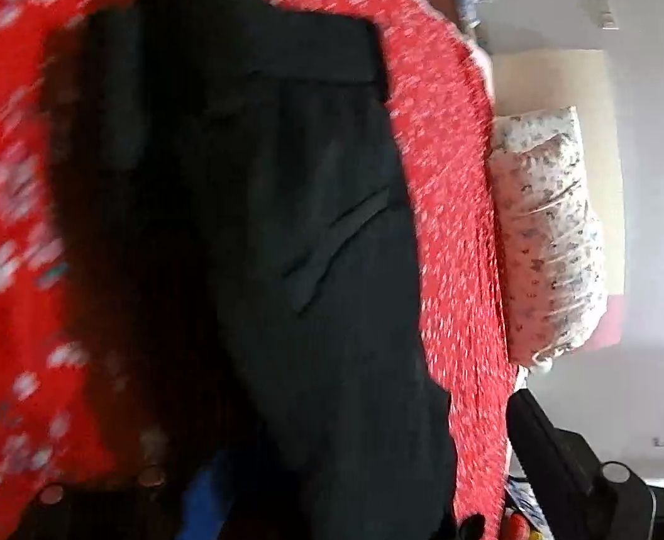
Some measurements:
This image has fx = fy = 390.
**Question:** which is nearer, pixel (651, 461) or pixel (566, 57)
**Answer:** pixel (566, 57)

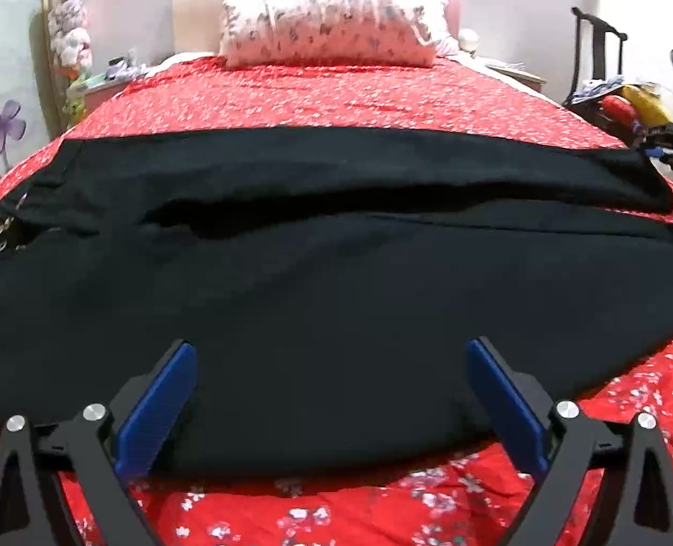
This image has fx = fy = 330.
**Question:** which is nearer, pixel (172, 105) or pixel (426, 73)
**Answer:** pixel (172, 105)

